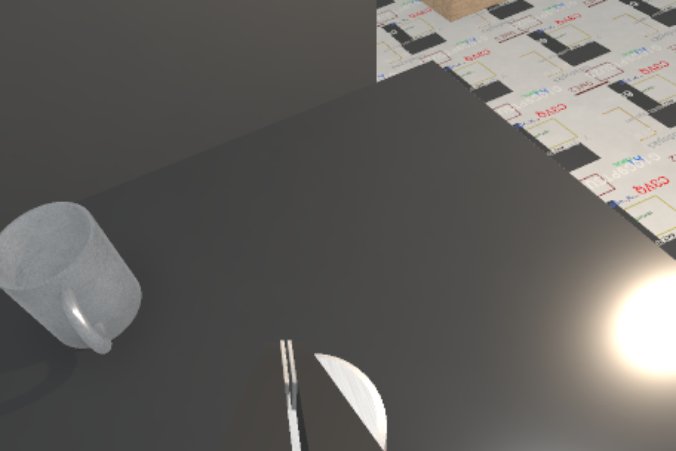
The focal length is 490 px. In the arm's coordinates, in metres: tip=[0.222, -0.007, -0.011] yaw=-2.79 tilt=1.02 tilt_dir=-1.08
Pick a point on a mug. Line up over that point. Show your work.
Mug: at (85, 281)
Spot straight below the gripper: (312, 431)
Offset right in the image: about -0.160 m
Offset up in the image: about 0.135 m
Image right, in the arm's axes = (cos(yaw), sin(yaw)) = (cos(-2.79), sin(-2.79)) = (-0.939, -0.344)
Image up, in the arm's axes = (-sin(yaw), cos(yaw)) = (0.344, -0.939)
Move = offset right * image right + offset up * image up = -0.160 * (-0.939, -0.344) + 0.135 * (0.344, -0.939) = (0.197, -0.072) m
Goal = tip + move = (0.222, -0.007) + (0.197, -0.072) = (0.419, -0.079) m
Length of the move = sqrt(0.197^2 + (-0.072)^2) = 0.210 m
Lined up before the move (within 0.02 m)? 0.210 >= 0.02, so no
